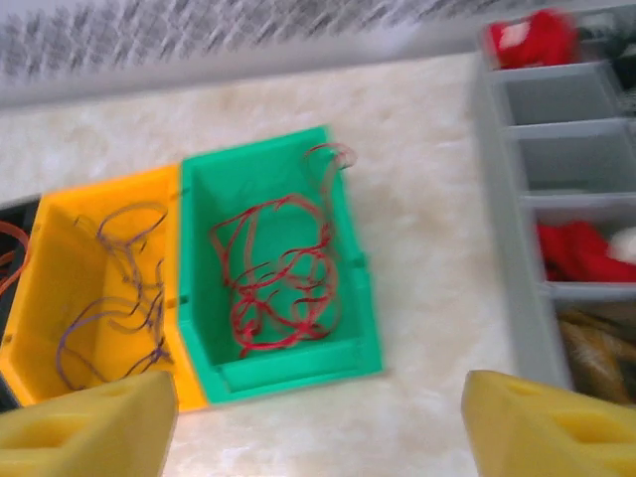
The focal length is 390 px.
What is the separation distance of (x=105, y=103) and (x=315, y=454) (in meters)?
0.480

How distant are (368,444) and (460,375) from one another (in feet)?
0.262

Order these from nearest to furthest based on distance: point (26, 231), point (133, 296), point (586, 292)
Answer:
point (586, 292), point (26, 231), point (133, 296)

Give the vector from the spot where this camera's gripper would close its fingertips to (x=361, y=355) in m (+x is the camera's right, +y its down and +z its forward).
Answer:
(0.028, 0.038, 0.163)

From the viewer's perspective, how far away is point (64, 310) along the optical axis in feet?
0.972

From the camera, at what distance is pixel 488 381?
82 mm

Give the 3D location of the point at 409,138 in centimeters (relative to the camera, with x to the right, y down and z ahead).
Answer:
(9.0, -10.3, 38.5)

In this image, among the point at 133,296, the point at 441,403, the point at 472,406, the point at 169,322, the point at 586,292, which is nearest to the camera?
the point at 472,406

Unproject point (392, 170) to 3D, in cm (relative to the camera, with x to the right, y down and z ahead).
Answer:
(7.0, -6.8, 37.0)

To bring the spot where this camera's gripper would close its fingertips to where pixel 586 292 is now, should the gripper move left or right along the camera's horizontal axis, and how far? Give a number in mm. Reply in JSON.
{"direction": "right", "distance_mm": 148}

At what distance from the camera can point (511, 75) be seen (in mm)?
300

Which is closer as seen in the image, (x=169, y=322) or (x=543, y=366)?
(x=543, y=366)

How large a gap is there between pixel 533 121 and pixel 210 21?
1.126ft

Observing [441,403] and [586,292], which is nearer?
[586,292]

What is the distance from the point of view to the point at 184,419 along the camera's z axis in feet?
0.946

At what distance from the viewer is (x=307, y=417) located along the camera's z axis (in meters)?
0.275

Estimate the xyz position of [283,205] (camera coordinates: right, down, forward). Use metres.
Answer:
(-0.030, -0.033, 0.342)

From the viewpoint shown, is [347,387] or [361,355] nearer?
[361,355]

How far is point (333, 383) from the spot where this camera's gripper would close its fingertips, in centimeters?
20.3

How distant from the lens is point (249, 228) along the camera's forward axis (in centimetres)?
35.3

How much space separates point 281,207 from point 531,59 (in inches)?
9.46

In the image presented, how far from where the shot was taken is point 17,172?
0.458 meters

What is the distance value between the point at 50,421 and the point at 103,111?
1.686 feet

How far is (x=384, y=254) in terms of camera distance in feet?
1.077

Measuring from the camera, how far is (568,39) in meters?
0.308

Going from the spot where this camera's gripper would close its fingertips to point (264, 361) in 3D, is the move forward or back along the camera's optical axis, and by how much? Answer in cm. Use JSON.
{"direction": "forward", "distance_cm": 16.0}

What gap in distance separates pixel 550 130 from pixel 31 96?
1.983 feet
